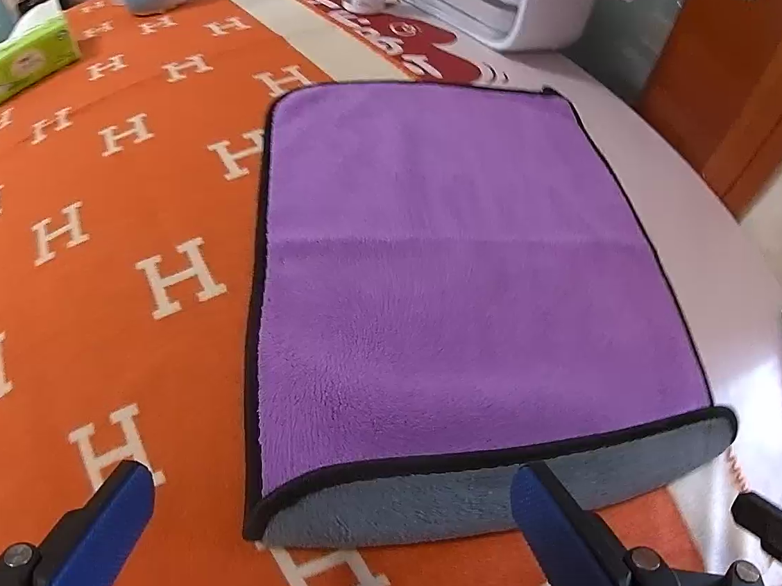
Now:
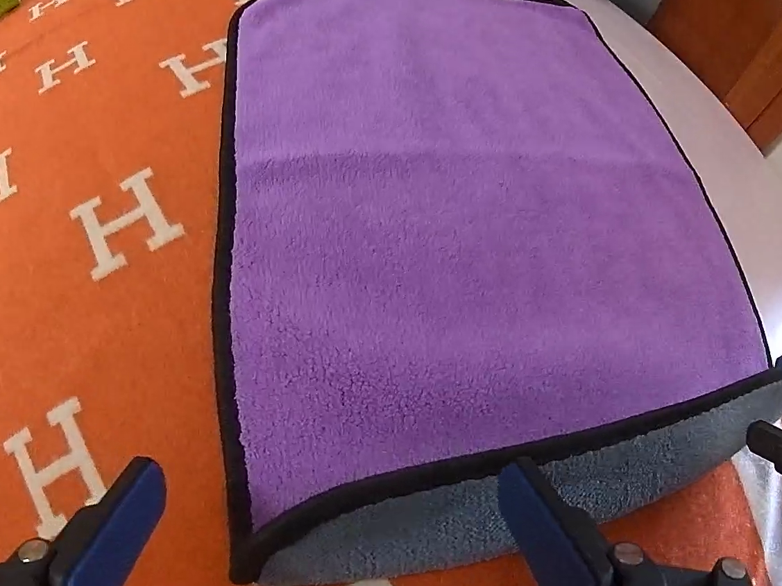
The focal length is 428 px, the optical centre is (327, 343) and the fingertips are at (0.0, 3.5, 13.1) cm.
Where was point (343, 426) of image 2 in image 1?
[332, 434]
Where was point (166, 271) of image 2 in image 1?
[211, 317]
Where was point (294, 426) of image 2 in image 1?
[297, 433]
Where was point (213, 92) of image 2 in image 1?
[251, 178]
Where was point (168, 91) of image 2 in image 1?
[215, 173]
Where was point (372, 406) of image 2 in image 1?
[353, 421]
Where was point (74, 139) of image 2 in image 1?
[137, 203]
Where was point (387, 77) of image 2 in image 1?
[388, 174]
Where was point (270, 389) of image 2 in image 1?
[283, 406]
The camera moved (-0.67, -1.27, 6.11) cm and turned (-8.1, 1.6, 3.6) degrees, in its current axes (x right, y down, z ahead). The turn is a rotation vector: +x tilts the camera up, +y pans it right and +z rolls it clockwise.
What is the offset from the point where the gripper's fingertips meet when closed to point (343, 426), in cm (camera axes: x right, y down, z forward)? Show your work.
In image 1: (332, 434)
Lens distortion: small
Without the rotation = (332, 434) rotated by (8.1, -1.6, -3.6) degrees = (324, 372)
Disparity in y = 372 − 426 = -54 px
Pixels from centre = 372 − 343 = 29 px
Depth = (focal length × move down − pixels from centre × move ahead) / disparity = (428 × (-1.27) − 29 × 6.11) / (-54) = (-543.56 − 177.19) / (-54) = -720.75 / (-54) = 13.3 cm
Right of the camera = (x − centre x) × depth / focal length = (343 − 327) × 13.3 / 428 = 0.5 cm
Down from the camera = (y − centre y) × depth / focal length = (426 − 343) × 13.3 / 428 = 2.6 cm
From the fingertips = (right, down, depth) − fingertips = (0.5, 2.6, 13.3) − (0.0, 3.5, 13.1) = (0.5, -0.9, 0.2) cm
Between the fingers? maybe
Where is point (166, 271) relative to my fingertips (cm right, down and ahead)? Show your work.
In image 1: (211, 317)
Lens distortion: too large to triangulate
Estimated depth ≈ 16.3 cm
Right of the camera ≈ -6.5 cm
Down from the camera ≈ -2.9 cm
From the fingertips = (right, down, depth) − fingertips = (-6.5, -2.9, 16.3) − (0.0, 3.5, 13.1) = (-6.5, -6.4, 3.2) cm
Between the fingers? no
